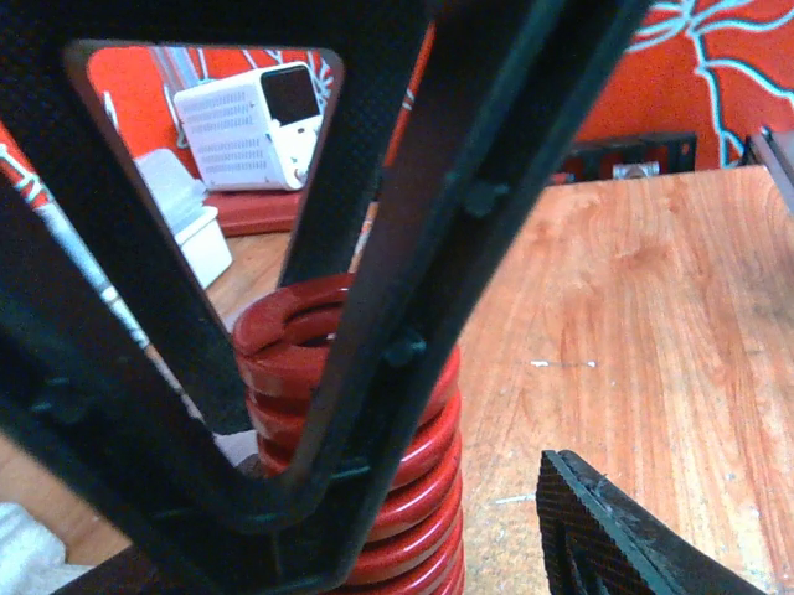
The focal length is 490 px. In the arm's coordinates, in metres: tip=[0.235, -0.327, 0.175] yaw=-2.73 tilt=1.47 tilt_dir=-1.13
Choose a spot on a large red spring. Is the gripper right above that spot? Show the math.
Large red spring: pixel (412, 554)
Where the gripper would land: (409, 473)
Error right in the picture ≈ 0.004 m
Error up in the picture ≈ -0.024 m
Picture right, in the arm's axes = (cos(yaw), sin(yaw)) = (cos(-2.73), sin(-2.73)) = (-0.916, -0.400)
Picture up, in the arm's axes = (-sin(yaw), cos(yaw)) = (0.400, -0.916)
Move = error right × picture right + error up × picture up = 0.004 × (-0.916, -0.400) + (-0.024) × (0.400, -0.916) = (-0.013, 0.020) m
Target = tip + move = (0.235, -0.327) + (-0.013, 0.020) = (0.222, -0.307) m
Distance to move = √((-0.013)² + 0.020²) = 0.024 m
Lined up (within 0.02 m)? 0.024 ≥ 0.02, so no
